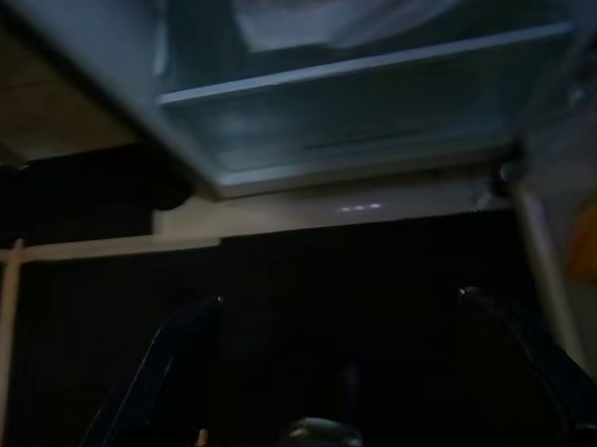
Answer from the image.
Question: Is the surface at column 281, row 216 more in the foreground than the surface at column 511, row 341? Return a boolean.
Answer: false

Question: distance camera the surface at column 26, row 327
Answer: Approximately 0.691 metres.

Question: What's the z-distance of the surface at column 503, row 33 from the camera?
Answer: It's about 0.381 metres away.

Question: Depth to the surface at column 166, row 3, please.
Answer: Its depth is about 0.462 metres.

Question: So how far is the surface at column 26, row 327 from the surface at column 417, row 21?
Answer: ~0.737 metres

Question: Is the camera closer to the surface at column 359, row 359 than to the surface at column 417, row 21? Return a boolean.
Answer: false

